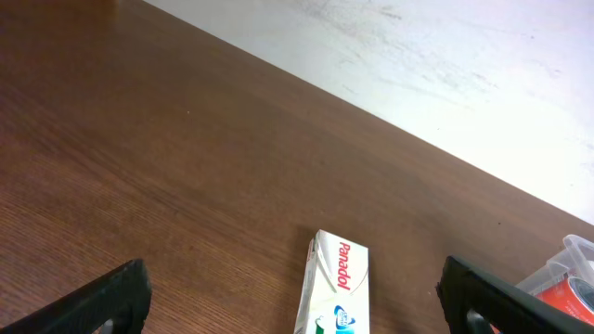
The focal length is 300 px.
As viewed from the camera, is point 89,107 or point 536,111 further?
point 536,111

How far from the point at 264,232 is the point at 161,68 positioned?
31.6 centimetres

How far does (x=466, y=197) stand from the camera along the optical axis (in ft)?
1.604

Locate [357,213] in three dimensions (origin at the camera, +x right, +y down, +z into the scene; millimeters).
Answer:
(72, 55, 362)

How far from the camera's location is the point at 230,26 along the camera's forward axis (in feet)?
1.964

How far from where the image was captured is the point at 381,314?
0.270 metres

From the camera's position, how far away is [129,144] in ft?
1.027

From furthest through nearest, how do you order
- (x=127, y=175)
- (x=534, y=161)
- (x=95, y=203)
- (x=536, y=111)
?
(x=534, y=161) → (x=536, y=111) → (x=127, y=175) → (x=95, y=203)

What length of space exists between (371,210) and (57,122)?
1.171 feet

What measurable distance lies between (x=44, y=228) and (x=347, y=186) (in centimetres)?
30.7

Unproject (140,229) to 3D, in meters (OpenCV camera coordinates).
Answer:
(-0.130, 0.051, 0.248)

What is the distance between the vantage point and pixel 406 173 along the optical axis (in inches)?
18.71

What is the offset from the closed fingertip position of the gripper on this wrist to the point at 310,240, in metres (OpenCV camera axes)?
(0.013, 0.040, 0.209)

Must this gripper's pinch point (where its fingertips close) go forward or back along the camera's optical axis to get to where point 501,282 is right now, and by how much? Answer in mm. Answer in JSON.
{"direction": "back", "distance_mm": 21}

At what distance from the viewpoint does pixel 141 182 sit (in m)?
0.283

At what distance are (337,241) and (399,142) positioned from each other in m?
0.333

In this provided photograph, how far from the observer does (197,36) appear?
0.581 meters

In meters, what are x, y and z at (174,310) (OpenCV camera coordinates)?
(-0.087, 0.101, 0.212)

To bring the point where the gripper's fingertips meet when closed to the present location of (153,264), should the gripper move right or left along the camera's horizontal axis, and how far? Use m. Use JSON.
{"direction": "left", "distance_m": 0.110}

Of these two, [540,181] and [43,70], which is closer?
[43,70]

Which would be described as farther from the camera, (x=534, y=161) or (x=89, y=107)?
(x=534, y=161)

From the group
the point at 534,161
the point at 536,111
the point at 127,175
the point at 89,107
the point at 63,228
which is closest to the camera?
the point at 63,228

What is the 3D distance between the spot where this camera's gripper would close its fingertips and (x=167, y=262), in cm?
17.8

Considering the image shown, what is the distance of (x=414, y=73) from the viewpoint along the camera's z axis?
541 mm

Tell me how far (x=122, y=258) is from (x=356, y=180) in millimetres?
289

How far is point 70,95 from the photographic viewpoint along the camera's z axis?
336mm

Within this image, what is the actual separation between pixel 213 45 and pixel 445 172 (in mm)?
488
